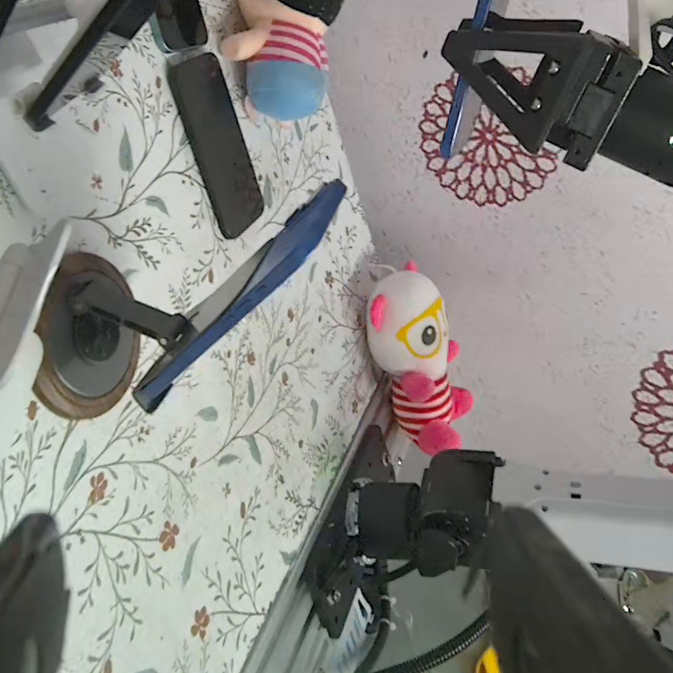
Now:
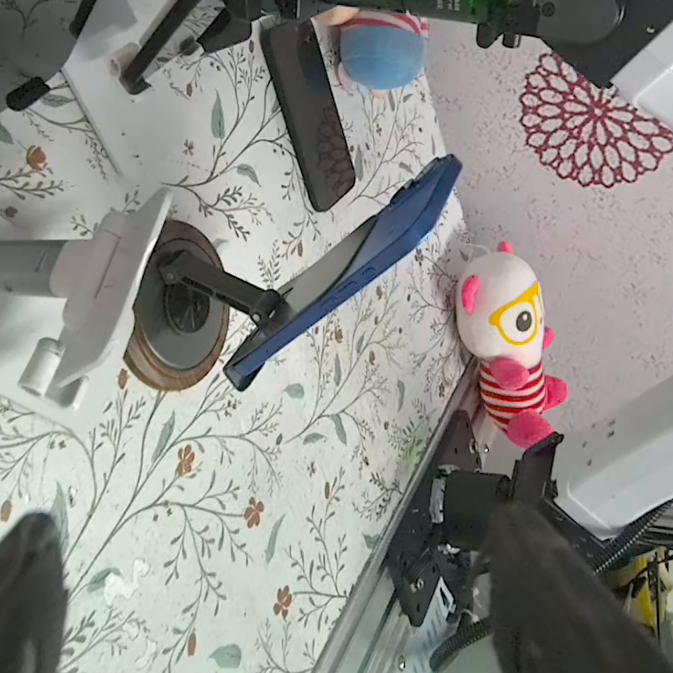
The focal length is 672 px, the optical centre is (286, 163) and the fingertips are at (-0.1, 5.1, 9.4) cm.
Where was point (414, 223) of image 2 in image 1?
[302, 241]
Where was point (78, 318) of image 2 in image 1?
out of view
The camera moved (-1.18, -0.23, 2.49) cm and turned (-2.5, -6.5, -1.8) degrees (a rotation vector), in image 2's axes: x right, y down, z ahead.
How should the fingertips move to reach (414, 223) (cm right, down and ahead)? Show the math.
Match in image 1: (302, 241)
Lens distortion: small
With the camera's turn undone = (302, 241) rotated by (2.5, 6.5, 1.8) degrees = (377, 214)
Shift in x = 377 - 414 = -37 px
Pixels from centre = 377 - 286 = 91 px
Depth = (focal length × move right - pixels from centre × move ahead) / shift = (672 × (-1.18) - 91 × 2.49) / (-37) = (-792.96 - 226.59) / (-37) = -1019.55 / (-37) = 27.6 cm
Right of the camera ≈ 5.3 cm
Down from the camera ≈ 2.3 cm
From the fingertips = (right, down, depth) - fingertips = (5.3, 2.3, 27.6) - (-0.1, 5.1, 9.4) = (5.4, -2.8, 18.2) cm
Between the fingers? no
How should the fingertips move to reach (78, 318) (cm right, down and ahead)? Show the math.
Match in image 1: out of view, so can't triangulate
Depth ≈ 23.2 cm
Right of the camera ≈ -7.1 cm
Down from the camera ≈ 5.0 cm
From the fingertips = (right, down, depth) - fingertips = (-7.1, 5.0, 23.2) - (-0.1, 5.1, 9.4) = (-7.0, -0.1, 13.8) cm
Between the fingers? no
